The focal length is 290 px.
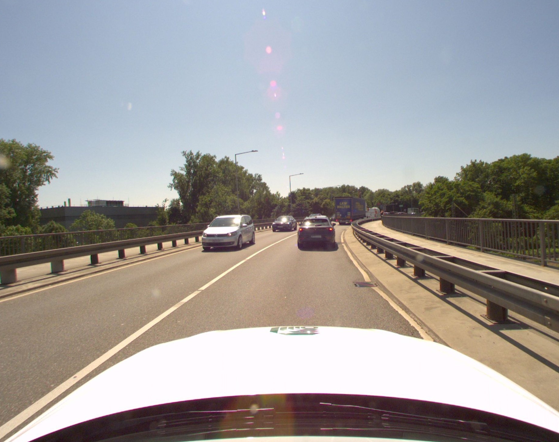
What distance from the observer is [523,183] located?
7639 centimetres

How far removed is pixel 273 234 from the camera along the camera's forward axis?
24.1 meters

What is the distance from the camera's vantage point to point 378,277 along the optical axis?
666 centimetres

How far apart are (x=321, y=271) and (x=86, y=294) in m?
5.28

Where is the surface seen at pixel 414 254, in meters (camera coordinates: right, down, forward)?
(2.62, 0.65, 5.64)

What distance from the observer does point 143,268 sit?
9.45m

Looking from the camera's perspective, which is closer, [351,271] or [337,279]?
[337,279]

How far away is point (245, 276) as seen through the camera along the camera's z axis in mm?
7393

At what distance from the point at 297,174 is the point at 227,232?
132 ft

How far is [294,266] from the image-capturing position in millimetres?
8760

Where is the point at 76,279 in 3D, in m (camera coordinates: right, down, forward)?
(-5.24, 1.48, 7.86)

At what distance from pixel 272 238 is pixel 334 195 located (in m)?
24.6

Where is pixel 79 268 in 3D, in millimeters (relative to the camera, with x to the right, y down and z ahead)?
(-5973, 1385, 9104)

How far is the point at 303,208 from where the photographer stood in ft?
246

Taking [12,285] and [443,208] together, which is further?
[443,208]

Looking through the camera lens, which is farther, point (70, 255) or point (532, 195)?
point (532, 195)

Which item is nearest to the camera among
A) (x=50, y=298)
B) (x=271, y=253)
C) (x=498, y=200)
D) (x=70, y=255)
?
(x=50, y=298)

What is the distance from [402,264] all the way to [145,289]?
620cm

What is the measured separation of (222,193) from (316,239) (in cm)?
6860

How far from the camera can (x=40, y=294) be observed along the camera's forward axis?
20.7 feet

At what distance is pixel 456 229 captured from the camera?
1019cm

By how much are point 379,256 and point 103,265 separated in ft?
28.7

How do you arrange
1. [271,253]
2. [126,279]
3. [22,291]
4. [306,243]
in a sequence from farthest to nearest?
[306,243]
[271,253]
[126,279]
[22,291]
